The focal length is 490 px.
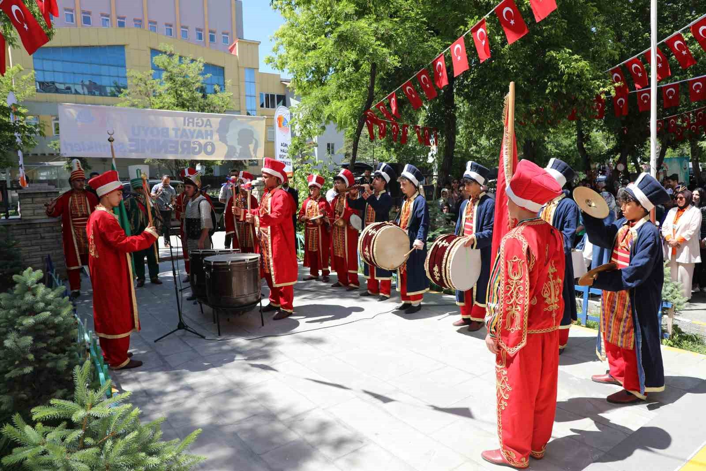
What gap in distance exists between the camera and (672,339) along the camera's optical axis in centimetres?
589

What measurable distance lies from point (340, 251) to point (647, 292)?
5667 millimetres

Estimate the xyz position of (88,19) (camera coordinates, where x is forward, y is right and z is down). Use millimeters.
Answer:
(44250, -23942, -19549)

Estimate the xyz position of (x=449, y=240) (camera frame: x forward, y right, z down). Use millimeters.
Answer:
(5988, 1186, 62)

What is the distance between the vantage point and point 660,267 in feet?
13.8

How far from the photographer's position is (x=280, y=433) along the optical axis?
397cm

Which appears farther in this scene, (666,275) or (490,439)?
(666,275)

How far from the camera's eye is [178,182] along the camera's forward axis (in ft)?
63.6

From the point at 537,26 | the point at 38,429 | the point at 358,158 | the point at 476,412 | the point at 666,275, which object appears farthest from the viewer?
the point at 358,158

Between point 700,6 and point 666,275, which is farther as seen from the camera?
point 700,6

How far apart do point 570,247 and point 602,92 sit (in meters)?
9.56

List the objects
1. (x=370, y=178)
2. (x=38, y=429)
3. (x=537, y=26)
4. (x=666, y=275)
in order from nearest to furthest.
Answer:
(x=38, y=429)
(x=666, y=275)
(x=537, y=26)
(x=370, y=178)

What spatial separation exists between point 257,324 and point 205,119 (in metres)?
3.13

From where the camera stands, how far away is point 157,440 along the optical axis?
2391 millimetres

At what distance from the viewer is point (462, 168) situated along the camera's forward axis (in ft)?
96.1

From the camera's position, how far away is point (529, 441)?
3316mm

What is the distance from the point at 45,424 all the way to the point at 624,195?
15.3 feet

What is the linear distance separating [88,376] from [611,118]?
70.9ft

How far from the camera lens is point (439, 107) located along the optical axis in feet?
51.6

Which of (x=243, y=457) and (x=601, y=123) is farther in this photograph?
(x=601, y=123)

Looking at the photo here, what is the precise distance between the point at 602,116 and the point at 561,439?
44.0ft

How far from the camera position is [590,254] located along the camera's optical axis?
8297 millimetres

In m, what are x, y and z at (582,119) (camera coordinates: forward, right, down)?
(16.98, 7.96, -4.02)
